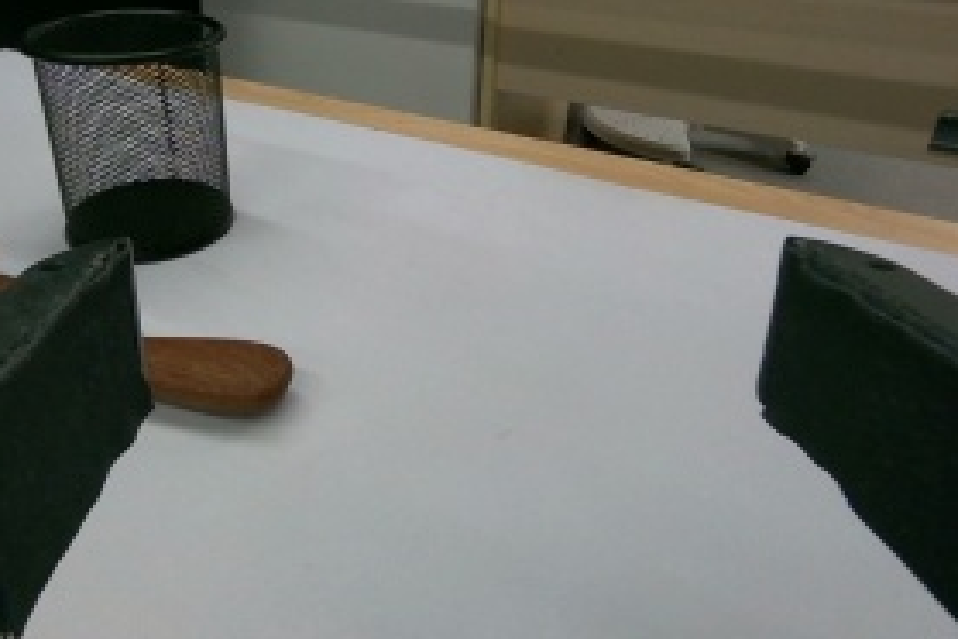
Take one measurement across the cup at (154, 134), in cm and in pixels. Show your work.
Actual size ≈ 7.8 cm
Opposite edges: (48, 140), (226, 130)
Apparent size = sqrt((226 - 48)^2 + (140 - 130)^2) = 178 px
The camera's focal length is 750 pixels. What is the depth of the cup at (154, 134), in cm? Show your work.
Distance = focal length * actual size / apparent size = 750 * 7.8 / 178 = 32.9 cm
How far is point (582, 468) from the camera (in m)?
0.233
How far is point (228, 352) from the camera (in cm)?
25.7
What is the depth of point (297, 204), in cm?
40.3
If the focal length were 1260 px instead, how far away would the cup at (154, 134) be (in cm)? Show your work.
Distance = focal length * actual size / apparent size = 1260 * 7.8 / 178 = 55.2 cm
